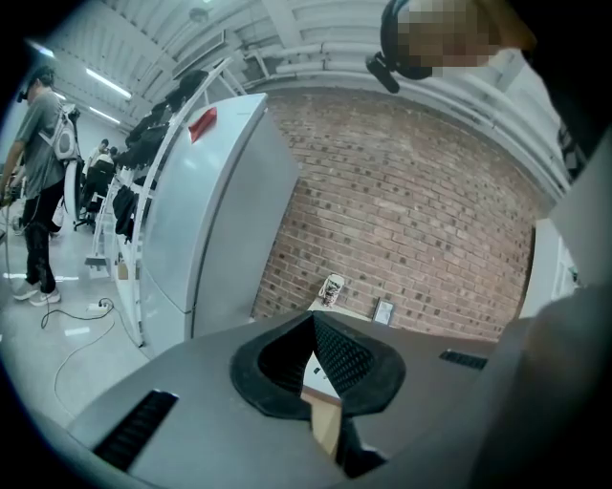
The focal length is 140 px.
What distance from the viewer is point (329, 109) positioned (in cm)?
92.9

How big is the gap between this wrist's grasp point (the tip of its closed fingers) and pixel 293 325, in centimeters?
3.2

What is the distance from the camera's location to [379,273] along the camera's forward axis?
787 millimetres

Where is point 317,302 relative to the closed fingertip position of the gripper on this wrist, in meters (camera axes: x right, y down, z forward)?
(0.040, 0.288, 0.678)

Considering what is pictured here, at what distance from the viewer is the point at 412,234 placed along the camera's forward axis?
75.1 centimetres

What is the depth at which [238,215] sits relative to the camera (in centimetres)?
52.3

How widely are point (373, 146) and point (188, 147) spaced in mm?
1048

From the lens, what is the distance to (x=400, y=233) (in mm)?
770

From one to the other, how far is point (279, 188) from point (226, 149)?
0.375 meters

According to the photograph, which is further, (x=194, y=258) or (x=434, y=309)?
(x=434, y=309)

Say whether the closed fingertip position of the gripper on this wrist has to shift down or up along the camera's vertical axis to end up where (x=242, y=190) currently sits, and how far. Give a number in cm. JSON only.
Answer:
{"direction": "up", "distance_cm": 24.8}

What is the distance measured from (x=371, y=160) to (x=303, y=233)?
659mm

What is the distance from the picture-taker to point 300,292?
892mm

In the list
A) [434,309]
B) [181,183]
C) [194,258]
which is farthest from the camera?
[434,309]

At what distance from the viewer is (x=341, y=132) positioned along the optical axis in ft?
2.923

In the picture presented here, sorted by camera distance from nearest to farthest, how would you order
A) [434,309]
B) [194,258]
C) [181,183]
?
[194,258], [181,183], [434,309]

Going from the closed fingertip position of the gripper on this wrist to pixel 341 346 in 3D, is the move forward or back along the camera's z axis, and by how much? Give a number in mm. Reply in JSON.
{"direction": "back", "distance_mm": 38}

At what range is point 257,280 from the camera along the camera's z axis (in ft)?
2.776

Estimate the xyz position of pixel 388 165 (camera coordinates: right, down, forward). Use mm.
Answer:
(513, -501, 803)

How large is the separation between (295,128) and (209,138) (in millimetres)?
849

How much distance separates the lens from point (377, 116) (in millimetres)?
834

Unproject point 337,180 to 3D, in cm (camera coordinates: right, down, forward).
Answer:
(17.8, -40.6, 88.0)

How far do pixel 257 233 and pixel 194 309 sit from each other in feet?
1.417

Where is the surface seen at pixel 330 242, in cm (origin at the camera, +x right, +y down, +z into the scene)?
(12.7, -0.3, 86.7)

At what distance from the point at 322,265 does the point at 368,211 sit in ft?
1.419

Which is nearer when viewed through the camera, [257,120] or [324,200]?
[257,120]
